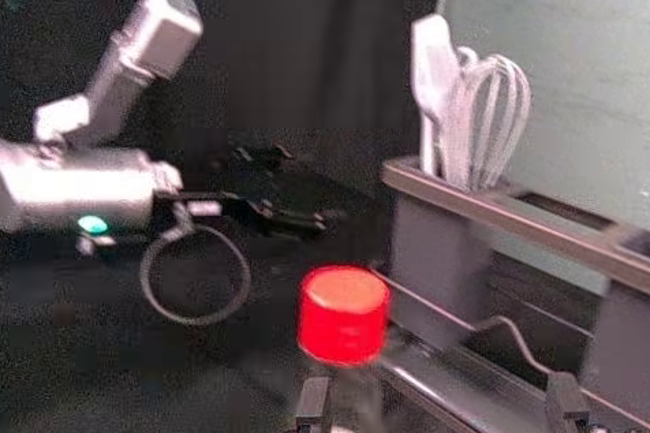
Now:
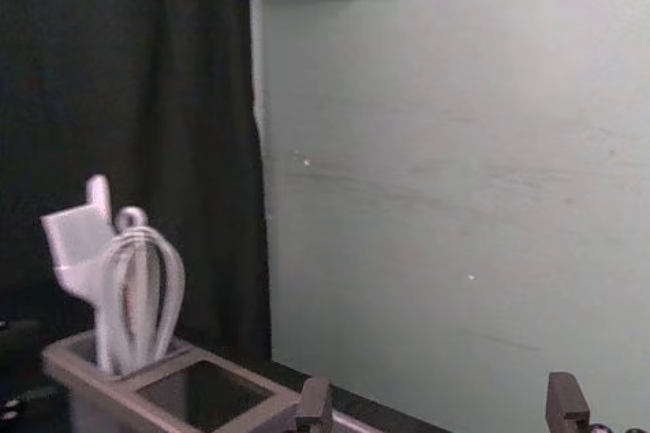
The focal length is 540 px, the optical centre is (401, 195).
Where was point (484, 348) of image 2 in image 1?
hidden
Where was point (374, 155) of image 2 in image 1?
[560, 61]
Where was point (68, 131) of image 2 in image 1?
[276, 6]
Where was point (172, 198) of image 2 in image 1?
[351, 85]
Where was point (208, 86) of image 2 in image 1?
out of view
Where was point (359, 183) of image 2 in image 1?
[538, 89]
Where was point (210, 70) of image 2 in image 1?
out of view
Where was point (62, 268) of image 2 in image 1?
[425, 87]
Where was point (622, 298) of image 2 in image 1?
out of view
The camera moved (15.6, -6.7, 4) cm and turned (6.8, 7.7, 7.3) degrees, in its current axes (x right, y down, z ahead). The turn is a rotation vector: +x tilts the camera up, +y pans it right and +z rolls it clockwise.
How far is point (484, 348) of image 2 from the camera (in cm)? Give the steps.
Match in image 1: hidden, so can't triangulate
Estimated depth ≈ 82.4 cm
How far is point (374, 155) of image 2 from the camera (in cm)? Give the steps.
Match in image 1: (560, 61)
Lens distortion: small
With the camera's turn undone = (560, 61) rotated by (-6.8, -7.7, -7.3) degrees = (468, 116)
Shift in x = 468 - 374 = 94 px
Pixels from centre = 468 - 401 = 67 px
Depth = (focal length · move right - pixels from centre · move ahead) / shift = (540 · 15.6 - 67 · 4) / 94 = (8424 - 268) / 94 = 8156 / 94 = 86.8 cm
